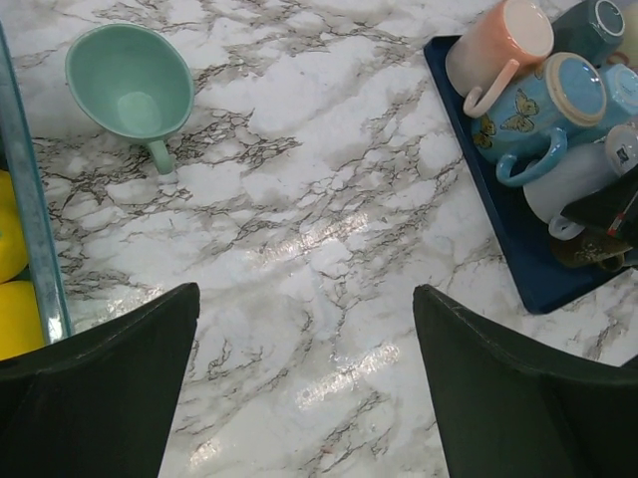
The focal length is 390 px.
(1) In standard image pixel coordinates, would the check x(the handle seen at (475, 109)) < x(the teal mug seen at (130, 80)) pass? Format: JSON
Solution: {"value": "no"}
(2) From the camera, which is not to the right of the other, the handle or the teal mug? Format: JSON
Solution: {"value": "the teal mug"}
